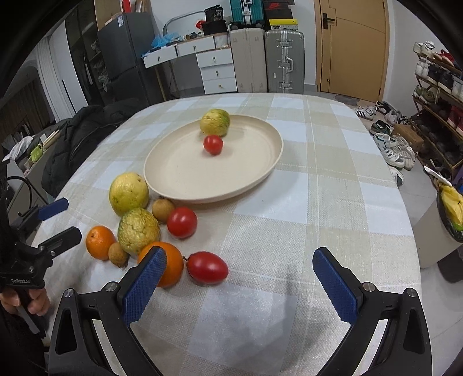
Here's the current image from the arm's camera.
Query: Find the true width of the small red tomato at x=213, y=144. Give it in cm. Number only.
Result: 2.8
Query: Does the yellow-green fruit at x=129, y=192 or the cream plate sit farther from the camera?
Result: cream plate
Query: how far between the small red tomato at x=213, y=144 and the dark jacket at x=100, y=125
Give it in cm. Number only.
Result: 77.7
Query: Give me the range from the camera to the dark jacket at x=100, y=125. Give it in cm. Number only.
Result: 59.8
